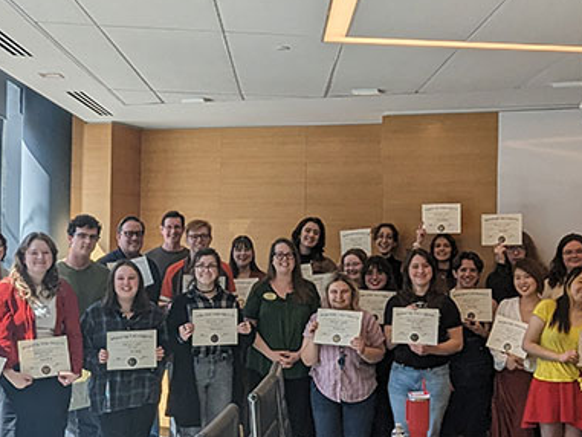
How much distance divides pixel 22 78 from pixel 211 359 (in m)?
2.64

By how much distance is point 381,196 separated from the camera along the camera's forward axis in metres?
7.98

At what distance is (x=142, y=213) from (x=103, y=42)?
3.84m

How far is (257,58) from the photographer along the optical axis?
501cm

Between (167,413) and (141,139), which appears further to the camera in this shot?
(141,139)

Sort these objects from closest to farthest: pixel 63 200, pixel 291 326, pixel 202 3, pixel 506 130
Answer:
pixel 202 3, pixel 291 326, pixel 506 130, pixel 63 200

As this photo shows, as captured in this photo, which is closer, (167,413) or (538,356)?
(538,356)

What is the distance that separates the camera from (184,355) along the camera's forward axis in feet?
15.7

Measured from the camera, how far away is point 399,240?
22.2 ft

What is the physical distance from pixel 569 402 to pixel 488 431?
49.0 inches

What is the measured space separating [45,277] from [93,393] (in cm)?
71

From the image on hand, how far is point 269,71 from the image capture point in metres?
5.37

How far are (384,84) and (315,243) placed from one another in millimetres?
1297

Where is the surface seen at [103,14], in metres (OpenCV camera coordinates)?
(-0.96, -1.05, 4.17)

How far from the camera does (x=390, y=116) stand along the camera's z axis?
6941 millimetres

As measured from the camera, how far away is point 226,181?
8.26 metres

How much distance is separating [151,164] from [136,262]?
3.12 metres

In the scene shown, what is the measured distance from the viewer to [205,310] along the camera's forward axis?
4.70 metres

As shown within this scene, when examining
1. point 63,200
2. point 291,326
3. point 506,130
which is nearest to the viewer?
point 291,326

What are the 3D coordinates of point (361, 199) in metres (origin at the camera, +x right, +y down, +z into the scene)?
(0.74, -0.20, 8.01)

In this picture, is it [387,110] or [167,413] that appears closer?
[167,413]

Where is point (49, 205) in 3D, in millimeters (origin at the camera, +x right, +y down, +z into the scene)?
(-2280, -112, 7647)

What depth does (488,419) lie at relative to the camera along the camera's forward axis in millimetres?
4961
